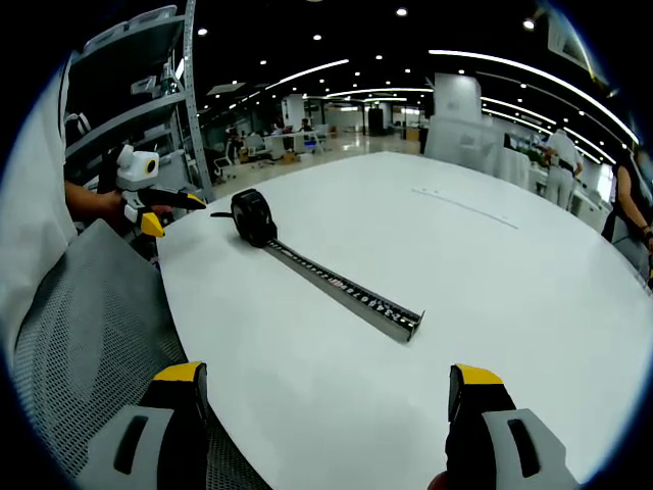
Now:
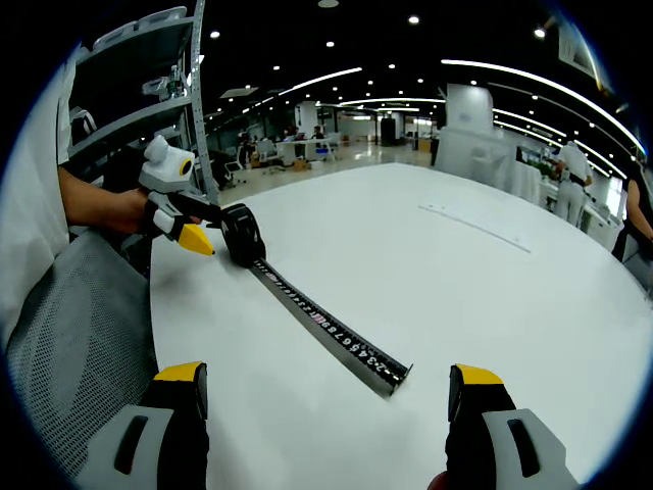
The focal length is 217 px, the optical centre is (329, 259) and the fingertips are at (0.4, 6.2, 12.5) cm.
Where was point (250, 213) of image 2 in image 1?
[261, 197]
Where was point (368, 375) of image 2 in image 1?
[386, 326]
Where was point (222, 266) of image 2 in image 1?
[236, 248]
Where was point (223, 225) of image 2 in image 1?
[236, 209]
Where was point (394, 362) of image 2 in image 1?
[408, 311]
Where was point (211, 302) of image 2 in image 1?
[228, 282]
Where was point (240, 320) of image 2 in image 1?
[261, 293]
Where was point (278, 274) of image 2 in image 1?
[292, 250]
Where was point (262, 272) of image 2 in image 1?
[277, 249]
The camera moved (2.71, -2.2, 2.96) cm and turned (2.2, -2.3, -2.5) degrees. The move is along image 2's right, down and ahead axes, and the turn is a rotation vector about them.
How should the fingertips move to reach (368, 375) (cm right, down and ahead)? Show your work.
In image 1: (386, 326)
Lens distortion: too large to triangulate
Depth ≈ 16.2 cm
Right of the camera ≈ 3.3 cm
Down from the camera ≈ 9.8 cm
Offset = (right, down, depth) - fingertips = (3.3, 9.8, 16.2) - (0.4, 6.2, 12.5) = (2.9, 3.6, 3.7) cm
Is that point where the fingertips would close? no
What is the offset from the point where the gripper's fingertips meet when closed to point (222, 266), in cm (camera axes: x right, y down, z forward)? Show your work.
In image 1: (236, 248)
Lens distortion: too large to triangulate
Depth ≈ 31.3 cm
Right of the camera ≈ -16.9 cm
Down from the camera ≈ 1.2 cm
Offset = (right, down, depth) - fingertips = (-16.9, 1.2, 31.3) - (0.4, 6.2, 12.5) = (-17.3, -5.0, 18.8) cm
Is that point where the fingertips would close? no
